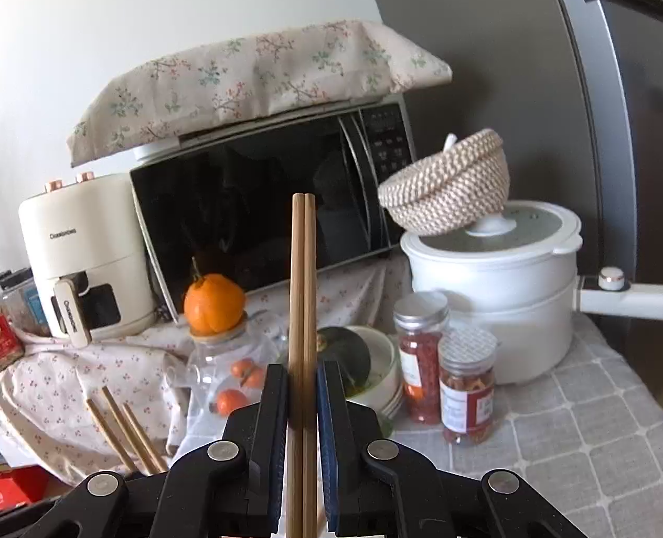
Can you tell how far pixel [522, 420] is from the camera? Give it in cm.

37 cm

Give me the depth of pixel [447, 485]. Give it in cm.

7 cm

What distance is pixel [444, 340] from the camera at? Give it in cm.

37 cm

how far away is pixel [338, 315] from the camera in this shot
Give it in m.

0.71 m

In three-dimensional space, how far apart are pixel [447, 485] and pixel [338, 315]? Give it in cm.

64 cm

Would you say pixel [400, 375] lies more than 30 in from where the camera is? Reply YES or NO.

NO

